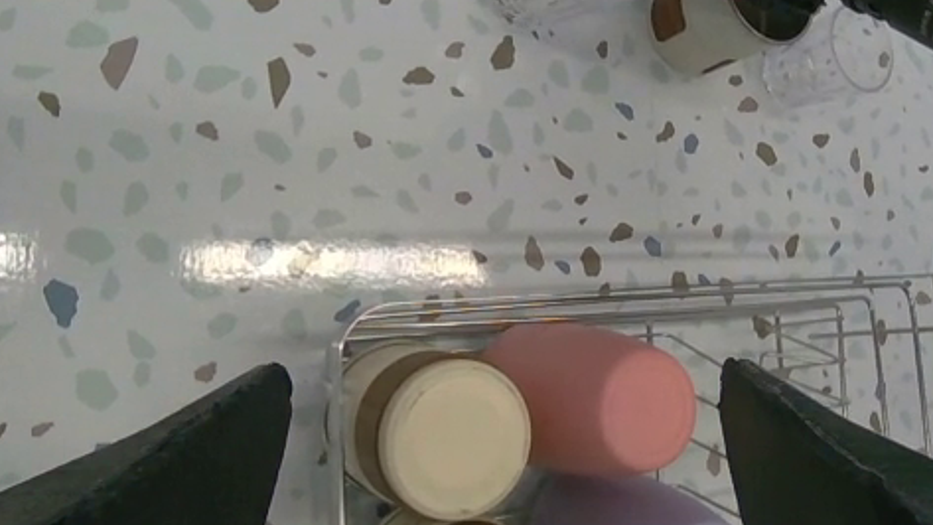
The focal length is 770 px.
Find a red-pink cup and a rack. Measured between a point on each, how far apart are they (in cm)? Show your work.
Red-pink cup: at (608, 397), depth ~ 32.1 cm
Rack: at (880, 348), depth ~ 60.6 cm
Difference across the image ~ 23.8 cm
Depth difference = 60.6 - 32.1 = 28.5 cm
Straight-line distance = sqrt(difference across the image**2 + depth difference**2) = sqrt(23.8**2 + 28.5**2) = 37.1 cm
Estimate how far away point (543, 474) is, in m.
0.447
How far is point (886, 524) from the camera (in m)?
0.079
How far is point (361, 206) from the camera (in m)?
0.417
